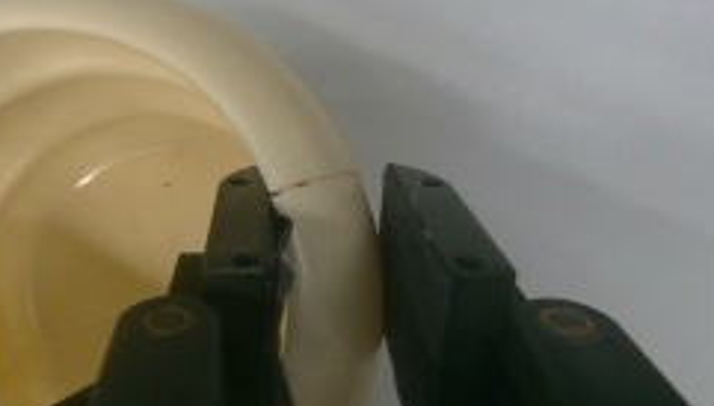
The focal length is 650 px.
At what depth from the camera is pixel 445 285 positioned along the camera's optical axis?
0.077m

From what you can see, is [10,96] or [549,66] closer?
[10,96]

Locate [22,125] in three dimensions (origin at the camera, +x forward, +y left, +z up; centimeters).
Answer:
(14.1, 7.8, 1.8)

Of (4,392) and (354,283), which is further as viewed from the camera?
(4,392)

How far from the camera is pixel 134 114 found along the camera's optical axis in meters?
0.161

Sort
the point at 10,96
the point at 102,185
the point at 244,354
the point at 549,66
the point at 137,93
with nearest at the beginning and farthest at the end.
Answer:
the point at 244,354, the point at 10,96, the point at 137,93, the point at 102,185, the point at 549,66

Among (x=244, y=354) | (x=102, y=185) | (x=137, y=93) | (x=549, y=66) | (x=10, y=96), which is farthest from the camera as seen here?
(x=549, y=66)

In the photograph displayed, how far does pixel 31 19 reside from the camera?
0.089 m

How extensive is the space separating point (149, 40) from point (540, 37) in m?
0.137

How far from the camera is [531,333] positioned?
7.2 cm

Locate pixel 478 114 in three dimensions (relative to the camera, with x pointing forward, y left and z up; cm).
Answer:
(19.3, -3.4, 2.6)

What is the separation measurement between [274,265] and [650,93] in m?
0.155

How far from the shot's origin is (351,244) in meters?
0.094

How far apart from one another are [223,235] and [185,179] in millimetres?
99

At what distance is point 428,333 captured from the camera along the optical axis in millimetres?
81

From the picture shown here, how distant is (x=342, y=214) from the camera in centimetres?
9.4

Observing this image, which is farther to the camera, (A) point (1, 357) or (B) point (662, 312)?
(B) point (662, 312)

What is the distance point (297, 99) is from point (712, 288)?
0.146 m

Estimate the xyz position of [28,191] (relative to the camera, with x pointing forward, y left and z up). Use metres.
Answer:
(0.161, 0.087, 0.003)

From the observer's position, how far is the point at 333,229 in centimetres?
9.3

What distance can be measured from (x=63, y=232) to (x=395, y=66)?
10.7cm

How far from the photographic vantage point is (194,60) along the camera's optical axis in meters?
0.092

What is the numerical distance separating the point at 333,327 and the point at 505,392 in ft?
0.083
